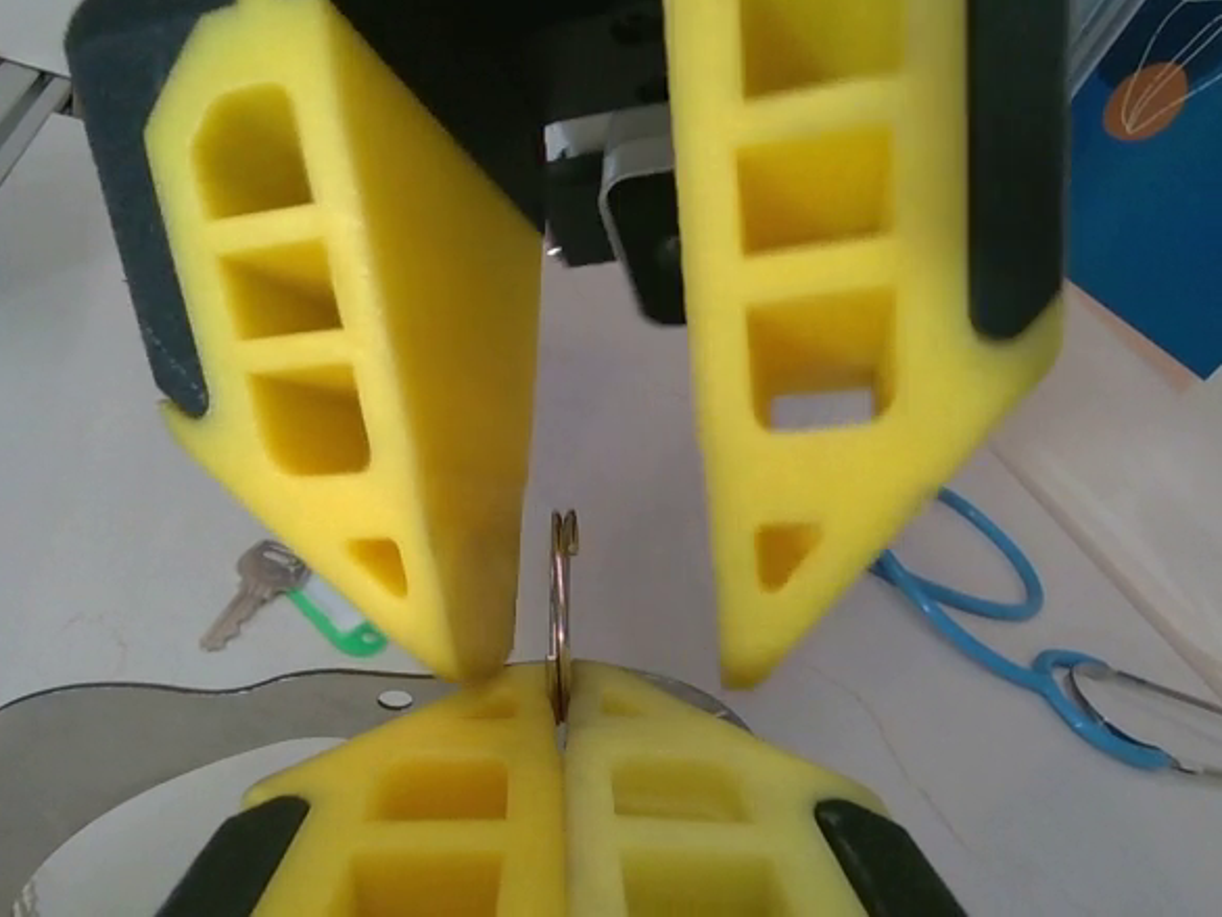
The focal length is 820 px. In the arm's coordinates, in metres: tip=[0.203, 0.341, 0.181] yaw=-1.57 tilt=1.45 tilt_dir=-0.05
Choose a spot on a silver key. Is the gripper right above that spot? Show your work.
Silver key: pixel (272, 571)
Spot straight below the gripper: (561, 709)
Gap right in the picture ≈ -0.046 m
Gap up in the picture ≈ 0.159 m
Picture right, in the arm's axes = (cos(yaw), sin(yaw)) = (cos(-1.57), sin(-1.57)) = (0.001, -1.000)
Picture up, in the arm's axes = (-sin(yaw), cos(yaw)) = (1.000, 0.001)
Move = gap right * picture right + gap up * picture up = -0.046 * (0.001, -1.000) + 0.159 * (1.000, 0.001) = (0.159, 0.046) m
Goal = tip + move = (0.203, 0.341) + (0.159, 0.046) = (0.362, 0.387) m
Length of the move = sqrt(0.159^2 + 0.046^2) = 0.166 m
Lined up (within 0.02 m)? 0.166 >= 0.02, so no
